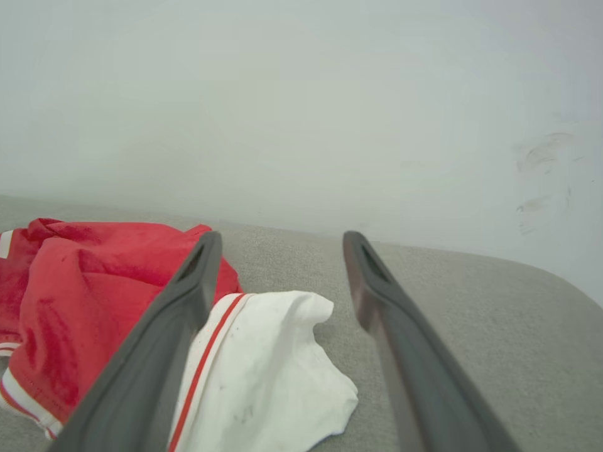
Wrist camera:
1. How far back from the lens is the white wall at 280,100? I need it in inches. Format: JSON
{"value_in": 20.3}
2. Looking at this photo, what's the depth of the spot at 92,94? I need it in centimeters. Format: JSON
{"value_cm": 54.0}
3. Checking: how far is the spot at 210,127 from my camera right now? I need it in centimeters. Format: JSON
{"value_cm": 54.8}
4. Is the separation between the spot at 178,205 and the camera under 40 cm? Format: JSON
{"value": false}
